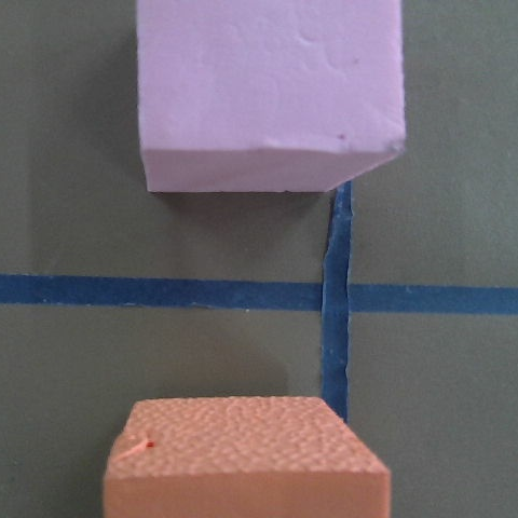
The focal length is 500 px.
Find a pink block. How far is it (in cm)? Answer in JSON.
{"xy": [269, 92], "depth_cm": 11.6}
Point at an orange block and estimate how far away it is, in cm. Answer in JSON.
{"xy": [246, 457], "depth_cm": 11.1}
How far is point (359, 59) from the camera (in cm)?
11.8
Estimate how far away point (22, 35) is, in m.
0.171
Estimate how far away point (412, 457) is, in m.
0.177
